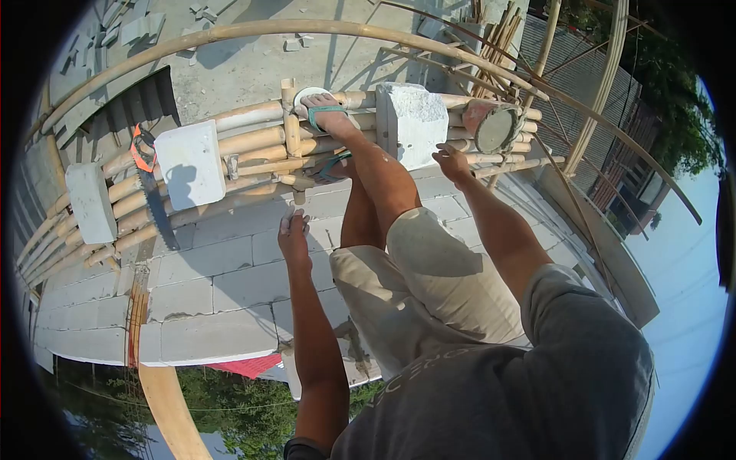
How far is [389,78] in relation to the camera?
81.23 inches

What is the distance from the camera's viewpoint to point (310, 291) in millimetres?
452

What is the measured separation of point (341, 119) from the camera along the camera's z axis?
0.652 metres

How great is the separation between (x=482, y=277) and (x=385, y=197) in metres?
0.255

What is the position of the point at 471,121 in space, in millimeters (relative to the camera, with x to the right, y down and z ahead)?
(403, -460, 836)

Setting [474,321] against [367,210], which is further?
[367,210]

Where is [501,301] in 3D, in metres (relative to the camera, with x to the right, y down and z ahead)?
(0.239, 0.128, 0.384)

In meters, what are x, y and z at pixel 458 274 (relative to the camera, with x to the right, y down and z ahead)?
(0.150, 0.073, 0.400)

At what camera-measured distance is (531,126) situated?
3.360 feet

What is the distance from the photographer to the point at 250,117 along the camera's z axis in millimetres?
580

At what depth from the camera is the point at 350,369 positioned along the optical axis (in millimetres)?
714

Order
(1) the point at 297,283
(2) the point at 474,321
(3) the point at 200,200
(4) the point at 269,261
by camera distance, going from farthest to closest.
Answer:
(4) the point at 269,261 → (3) the point at 200,200 → (1) the point at 297,283 → (2) the point at 474,321

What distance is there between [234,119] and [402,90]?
0.524m

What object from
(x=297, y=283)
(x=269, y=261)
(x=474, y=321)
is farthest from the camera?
(x=269, y=261)

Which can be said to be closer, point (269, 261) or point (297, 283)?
point (297, 283)

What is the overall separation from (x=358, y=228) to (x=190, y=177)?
0.534m

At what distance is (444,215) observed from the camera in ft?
4.135

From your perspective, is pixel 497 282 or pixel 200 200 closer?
pixel 497 282

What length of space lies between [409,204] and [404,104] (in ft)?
1.247

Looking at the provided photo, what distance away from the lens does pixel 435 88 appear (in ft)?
7.205

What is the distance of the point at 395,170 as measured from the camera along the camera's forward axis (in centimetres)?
51.4

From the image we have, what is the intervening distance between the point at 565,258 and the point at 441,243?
132.8 centimetres

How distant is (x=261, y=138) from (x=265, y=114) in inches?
3.17
